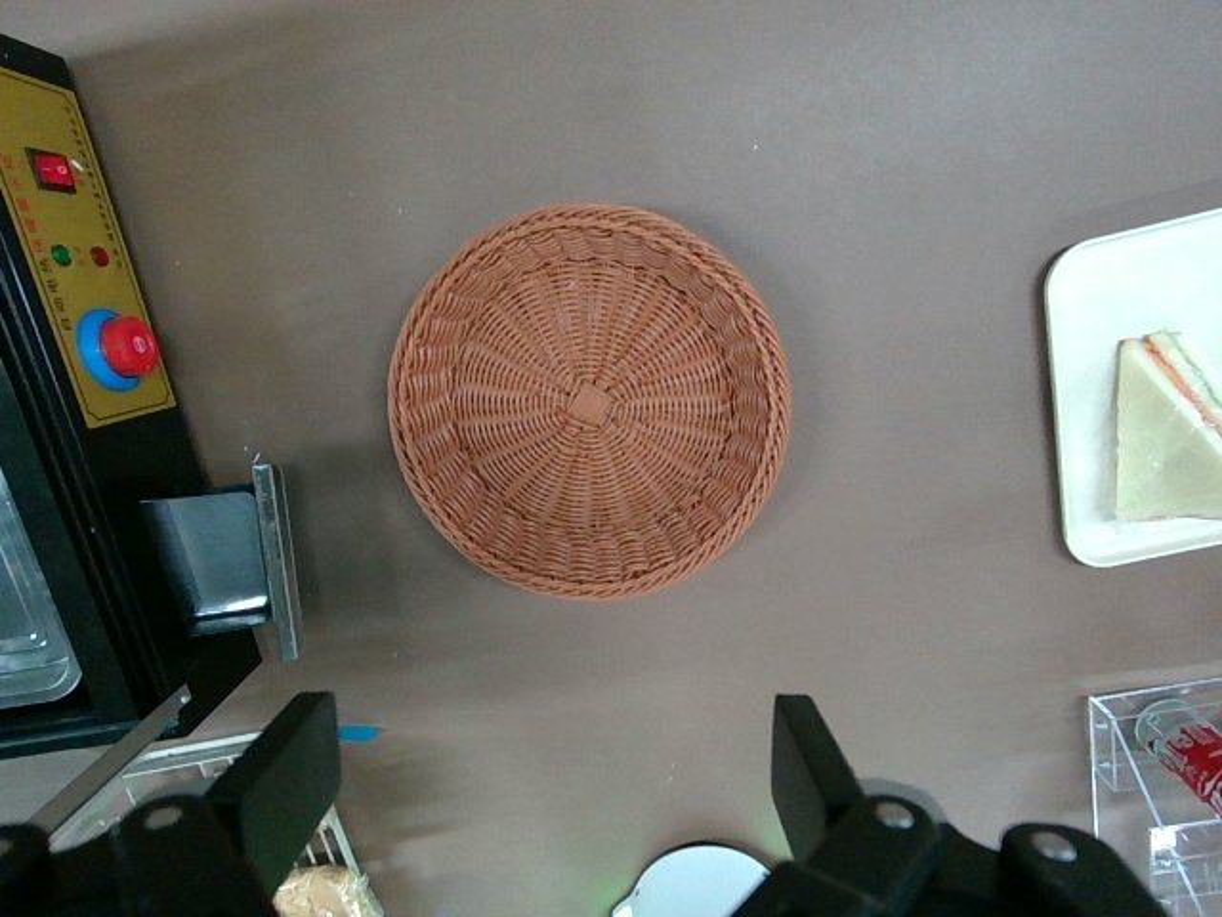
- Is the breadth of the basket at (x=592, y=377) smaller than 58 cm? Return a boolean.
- True
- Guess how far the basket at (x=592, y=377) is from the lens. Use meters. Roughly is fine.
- 0.57 m.
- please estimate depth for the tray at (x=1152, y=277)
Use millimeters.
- 550 mm.
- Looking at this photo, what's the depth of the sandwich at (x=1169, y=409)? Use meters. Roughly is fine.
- 0.53 m.
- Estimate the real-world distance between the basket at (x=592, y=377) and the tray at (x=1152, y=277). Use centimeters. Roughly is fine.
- 43 cm.
